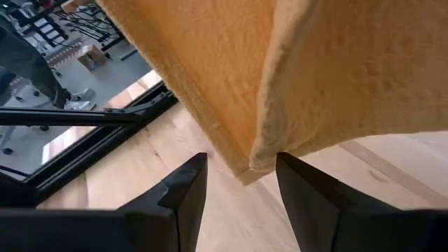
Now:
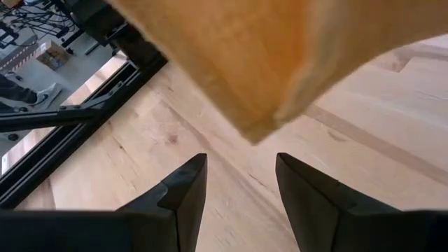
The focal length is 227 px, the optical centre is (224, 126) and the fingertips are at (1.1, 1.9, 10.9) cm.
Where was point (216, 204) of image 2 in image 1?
[247, 225]
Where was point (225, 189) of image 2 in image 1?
[257, 211]
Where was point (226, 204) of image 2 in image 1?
[257, 225]
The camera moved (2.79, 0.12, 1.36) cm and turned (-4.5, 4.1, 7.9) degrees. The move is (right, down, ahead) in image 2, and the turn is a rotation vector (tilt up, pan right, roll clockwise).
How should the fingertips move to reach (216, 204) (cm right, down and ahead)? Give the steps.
In image 1: (247, 225)
Lens distortion: small
Corrected for the turn = (247, 225) rotated by (4.5, -4.1, -7.9) degrees = (242, 201)
Parallax in x = 242 − 216 = 26 px
Pixels from centre = 242 − 224 = 18 px
Depth = (focal length × move right − pixels from centre × move ahead) / parallax = (227 × 2.79 − 18 × 1.36) / 26 = (633.33 − 24.48) / 26 = 608.85 / 26 = 23.4 cm
Right of the camera = (x − centre x) × depth / focal length = (216 − 224) × 23.4 / 227 = -0.8 cm
Down from the camera = (y − centre y) × depth / focal length = (204 − 126) × 23.4 / 227 = 8.0 cm
Offset = (right, down, depth) − fingertips = (-0.8, 8.0, 23.4) − (1.1, 1.9, 10.9) = (-1.9, 6.1, 12.5) cm
Between the fingers? no
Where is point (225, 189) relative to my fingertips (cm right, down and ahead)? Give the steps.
In image 1: (257, 211)
Lens distortion: small
Corrected for the turn = (257, 211) rotated by (4.5, -4.1, -7.9) degrees = (250, 187)
Parallax in x = 250 − 225 = 25 px
Pixels from centre = 250 − 224 = 26 px
Depth = (focal length × move right − pixels from centre × move ahead) / parallax = (227 × 2.79 − 26 × 1.36) / 25 = (633.33 − 35.36) / 25 = 597.97 / 25 = 23.9 cm
Right of the camera = (x − centre x) × depth / focal length = (225 − 224) × 23.9 / 227 = 0.1 cm
Down from the camera = (y − centre y) × depth / focal length = (189 − 126) × 23.9 / 227 = 6.6 cm
Offset = (right, down, depth) − fingertips = (0.1, 6.6, 23.9) − (1.1, 1.9, 10.9) = (-1.0, 4.7, 13.0) cm
Between the fingers? no
